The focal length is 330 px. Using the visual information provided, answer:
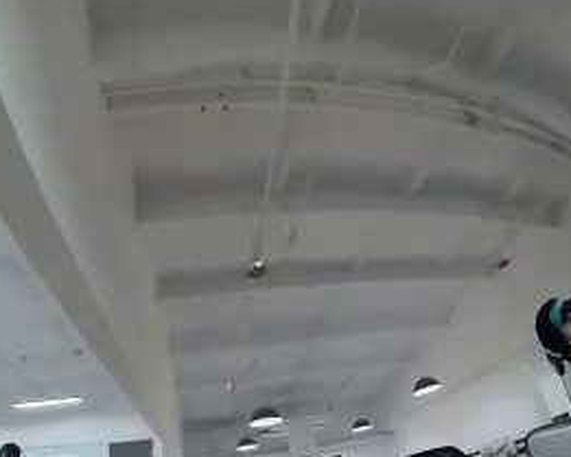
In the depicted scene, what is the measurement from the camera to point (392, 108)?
8.832ft

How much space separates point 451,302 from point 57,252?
22.021 ft

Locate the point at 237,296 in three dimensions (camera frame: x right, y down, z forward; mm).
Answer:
(-653, 914, 4536)

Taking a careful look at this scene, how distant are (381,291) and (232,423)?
11.963 feet

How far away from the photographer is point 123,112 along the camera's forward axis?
2.13 metres

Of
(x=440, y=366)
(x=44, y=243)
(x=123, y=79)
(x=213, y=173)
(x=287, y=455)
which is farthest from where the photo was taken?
(x=440, y=366)

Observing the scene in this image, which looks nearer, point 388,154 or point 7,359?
point 388,154

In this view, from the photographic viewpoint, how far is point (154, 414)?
3.07 m

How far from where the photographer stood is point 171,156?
9.123 feet

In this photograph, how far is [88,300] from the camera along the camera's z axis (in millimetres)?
1478

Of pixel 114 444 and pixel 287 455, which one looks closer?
pixel 114 444

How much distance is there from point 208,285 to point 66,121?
304.0 centimetres

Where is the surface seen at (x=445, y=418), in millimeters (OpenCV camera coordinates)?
(3214, 3282, 5447)

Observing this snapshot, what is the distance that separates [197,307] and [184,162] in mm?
2346

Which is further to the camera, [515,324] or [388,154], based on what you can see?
[515,324]

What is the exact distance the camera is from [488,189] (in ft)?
13.41

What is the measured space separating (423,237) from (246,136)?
2.92 meters

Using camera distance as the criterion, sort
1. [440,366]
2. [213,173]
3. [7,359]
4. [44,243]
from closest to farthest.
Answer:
[44,243] → [213,173] → [7,359] → [440,366]

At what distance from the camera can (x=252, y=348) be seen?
5.27 meters

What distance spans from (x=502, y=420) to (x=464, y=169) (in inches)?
169.41

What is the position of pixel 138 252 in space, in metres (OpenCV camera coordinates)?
(-1.432, 0.174, 3.131)

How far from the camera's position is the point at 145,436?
14.606 ft

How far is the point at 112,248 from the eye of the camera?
2.01 m
